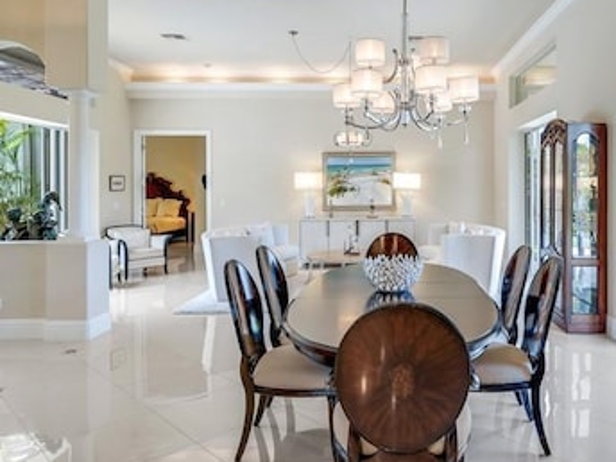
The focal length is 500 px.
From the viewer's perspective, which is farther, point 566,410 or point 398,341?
point 566,410

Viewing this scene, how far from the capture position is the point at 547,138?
4.80m

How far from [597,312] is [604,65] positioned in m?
2.24

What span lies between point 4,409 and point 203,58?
5.75 m

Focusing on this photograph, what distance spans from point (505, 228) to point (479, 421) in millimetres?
5410

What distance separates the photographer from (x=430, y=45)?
3.21m

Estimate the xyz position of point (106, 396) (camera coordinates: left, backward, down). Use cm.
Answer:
(124, -366, 105)

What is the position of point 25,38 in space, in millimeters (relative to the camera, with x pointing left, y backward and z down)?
(2372, -4794, -1695)

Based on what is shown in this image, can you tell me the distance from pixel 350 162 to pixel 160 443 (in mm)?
6438

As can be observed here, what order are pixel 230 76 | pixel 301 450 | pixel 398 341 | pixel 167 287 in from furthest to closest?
pixel 230 76 > pixel 167 287 > pixel 301 450 > pixel 398 341

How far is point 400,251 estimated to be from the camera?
369 centimetres

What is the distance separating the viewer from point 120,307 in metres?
6.31

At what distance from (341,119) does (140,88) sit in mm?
3412

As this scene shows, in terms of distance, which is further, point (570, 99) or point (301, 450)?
point (570, 99)

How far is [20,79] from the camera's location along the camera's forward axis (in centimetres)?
701

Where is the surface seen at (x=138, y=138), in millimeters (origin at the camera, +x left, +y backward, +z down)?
(2765, -9198, -1617)

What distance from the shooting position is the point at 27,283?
198 inches

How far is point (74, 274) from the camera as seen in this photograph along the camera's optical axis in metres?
4.91

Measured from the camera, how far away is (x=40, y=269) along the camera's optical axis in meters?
5.00

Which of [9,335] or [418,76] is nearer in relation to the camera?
[418,76]

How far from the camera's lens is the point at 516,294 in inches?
118

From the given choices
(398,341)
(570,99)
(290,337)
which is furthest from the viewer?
(570,99)

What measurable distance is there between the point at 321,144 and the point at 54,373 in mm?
5740
